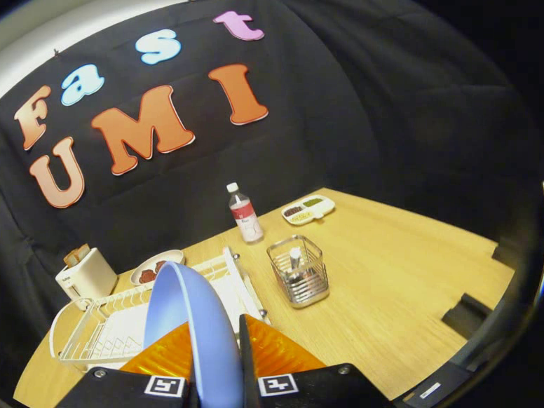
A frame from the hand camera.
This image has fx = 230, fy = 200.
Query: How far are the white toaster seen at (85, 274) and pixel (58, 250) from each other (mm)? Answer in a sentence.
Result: The straight-line distance between the white toaster seen at (85, 274) and pixel (58, 250) is 454mm.
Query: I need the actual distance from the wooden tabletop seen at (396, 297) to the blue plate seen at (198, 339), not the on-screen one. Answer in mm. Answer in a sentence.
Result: The distance separating the wooden tabletop seen at (396, 297) and the blue plate seen at (198, 339) is roughly 332mm.
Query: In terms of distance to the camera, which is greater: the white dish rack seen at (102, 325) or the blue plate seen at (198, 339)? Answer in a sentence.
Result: Between the white dish rack seen at (102, 325) and the blue plate seen at (198, 339), the one lying at greater depth is the white dish rack.
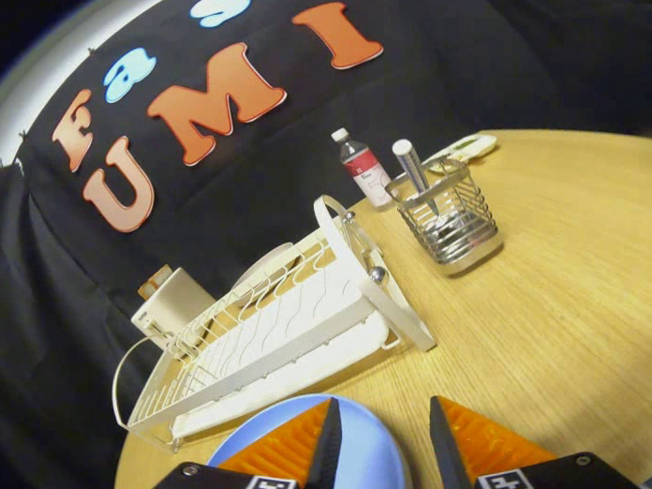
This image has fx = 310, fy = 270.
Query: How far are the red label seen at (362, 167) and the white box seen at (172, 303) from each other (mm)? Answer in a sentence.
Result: The straight-line distance between the red label seen at (362, 167) and the white box seen at (172, 303) is 500mm.
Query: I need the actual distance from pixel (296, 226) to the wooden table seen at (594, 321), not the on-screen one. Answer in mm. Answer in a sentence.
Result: The distance separating pixel (296, 226) and the wooden table seen at (594, 321) is roughly 765mm.
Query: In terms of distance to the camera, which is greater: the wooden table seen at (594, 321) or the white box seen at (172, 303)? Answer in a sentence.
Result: Between the wooden table seen at (594, 321) and the white box seen at (172, 303), the one lying at greater depth is the white box.
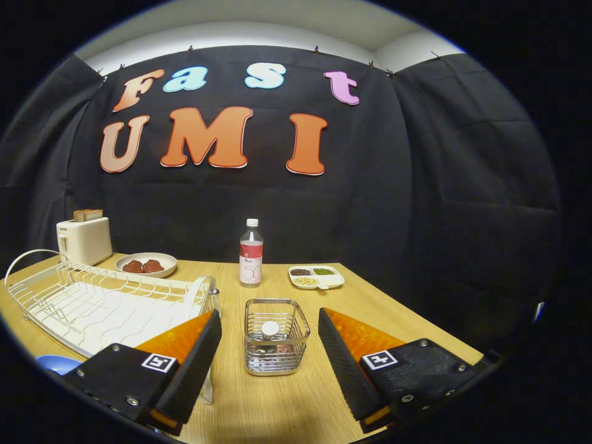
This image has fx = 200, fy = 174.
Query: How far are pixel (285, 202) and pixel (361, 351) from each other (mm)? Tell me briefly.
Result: The straight-line distance between pixel (285, 202) and pixel (361, 351) is 686mm.
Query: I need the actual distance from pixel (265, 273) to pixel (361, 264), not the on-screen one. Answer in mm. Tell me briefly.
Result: The distance separating pixel (265, 273) and pixel (361, 264) is roughly 454mm.
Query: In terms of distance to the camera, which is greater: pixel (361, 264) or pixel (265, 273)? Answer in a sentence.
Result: Between pixel (361, 264) and pixel (265, 273), the one lying at greater depth is pixel (361, 264).
